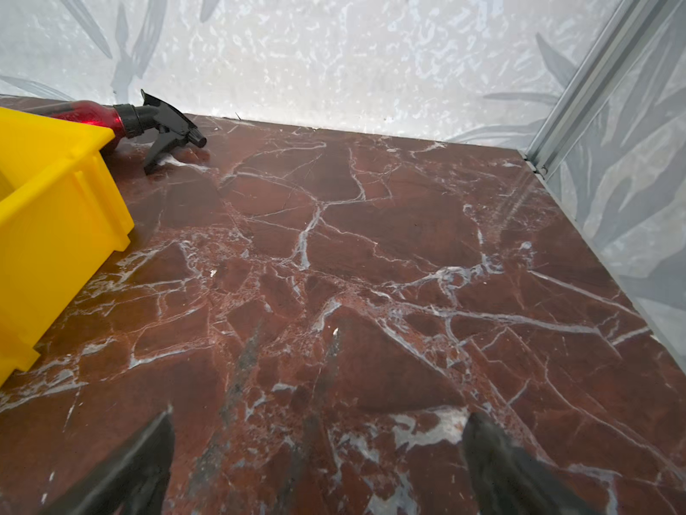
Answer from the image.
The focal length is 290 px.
1. Report the depth value at the spot at (279, 21). I need it in cm.
34 cm.
2. What depth would a depth sensor at the camera report for the spot at (107, 30), in cm?
33 cm.
3. which of the spot at (342, 162) and the spot at (384, 487) does the camera see from farther away
The spot at (342, 162).
4. Nearer to camera: the spot at (205, 92), or the spot at (538, 413)?
The spot at (538, 413).
5. The spot at (617, 248) — depth, in cm?
36 cm.
6. Length of the straight line joining the spot at (205, 92) and the spot at (617, 248), in cm?
54 cm.
